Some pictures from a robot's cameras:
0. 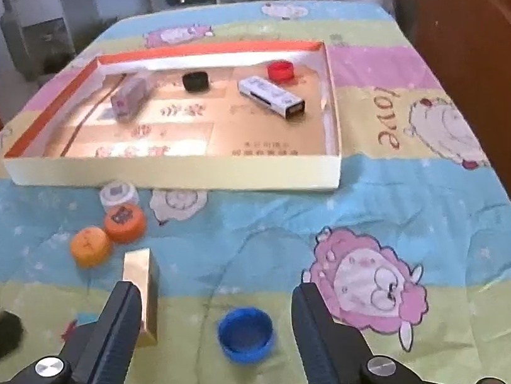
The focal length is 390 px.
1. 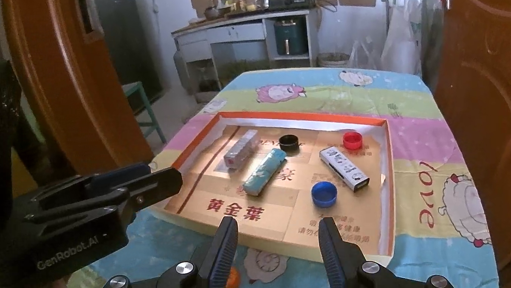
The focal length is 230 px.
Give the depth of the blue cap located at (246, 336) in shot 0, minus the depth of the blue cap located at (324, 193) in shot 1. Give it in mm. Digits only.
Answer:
-69
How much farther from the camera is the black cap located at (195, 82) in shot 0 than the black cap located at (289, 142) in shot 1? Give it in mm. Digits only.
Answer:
63
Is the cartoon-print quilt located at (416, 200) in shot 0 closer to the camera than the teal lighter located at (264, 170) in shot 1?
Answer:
Yes.
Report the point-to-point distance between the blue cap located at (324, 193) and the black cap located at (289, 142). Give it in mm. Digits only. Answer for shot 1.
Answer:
118
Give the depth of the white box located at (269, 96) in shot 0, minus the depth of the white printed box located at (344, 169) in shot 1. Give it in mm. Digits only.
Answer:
82
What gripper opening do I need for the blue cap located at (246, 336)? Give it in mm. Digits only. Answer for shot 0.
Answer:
31
